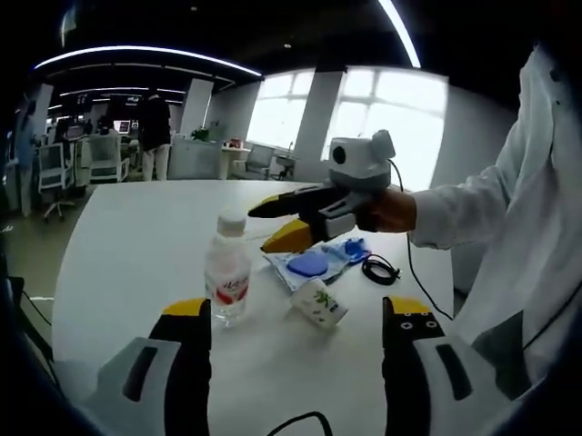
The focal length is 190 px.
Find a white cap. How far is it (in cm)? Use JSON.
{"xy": [231, 222], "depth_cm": 19.4}
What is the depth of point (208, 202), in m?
0.671
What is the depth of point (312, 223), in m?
0.183
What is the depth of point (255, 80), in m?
4.026
